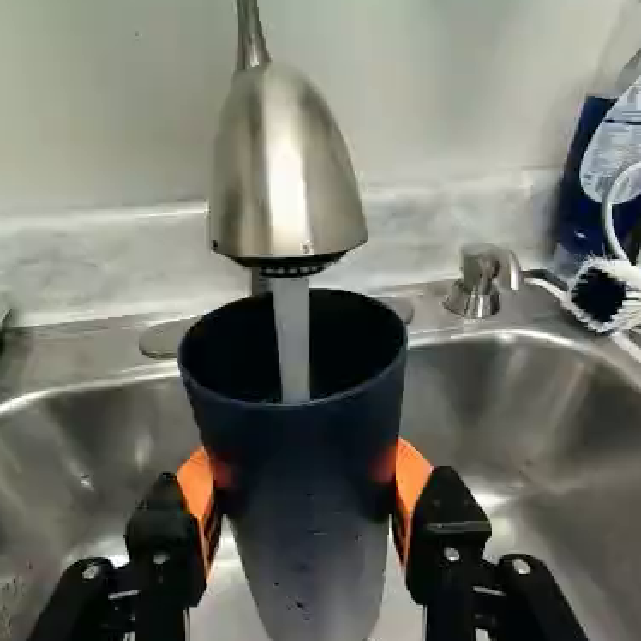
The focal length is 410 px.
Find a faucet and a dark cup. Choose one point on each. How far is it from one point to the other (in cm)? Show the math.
Faucet: pixel (489, 268), depth ≈ 38.0 cm
Dark cup: pixel (304, 470), depth ≈ 11.1 cm
Difference in the image plane ≈ 21.6 cm
Depth difference = 38.0 − 11.1 = 26.9 cm
Total distance = √(difference in the image plane² + depth difference²) = √(21.6² + 26.9²) = 34.5 cm
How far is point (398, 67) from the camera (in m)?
0.37
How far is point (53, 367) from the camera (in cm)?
36.9
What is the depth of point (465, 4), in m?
0.35
